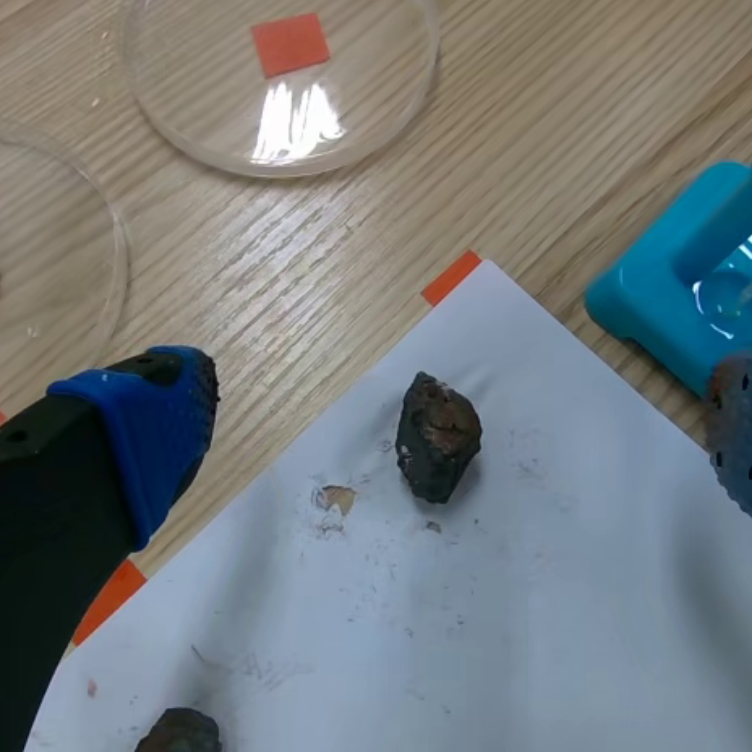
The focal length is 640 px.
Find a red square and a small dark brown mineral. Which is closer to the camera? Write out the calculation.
Red square: at (292, 42), depth ≈ 19.2 cm
Small dark brown mineral: at (440, 427), depth ≈ 13.7 cm
Depths: 13.7 < 19.2
Closer: small dark brown mineral
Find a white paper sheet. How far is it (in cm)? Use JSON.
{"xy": [595, 605], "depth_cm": 14.7}
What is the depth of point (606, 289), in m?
0.162
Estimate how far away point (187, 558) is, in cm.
14.6
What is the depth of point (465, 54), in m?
0.194
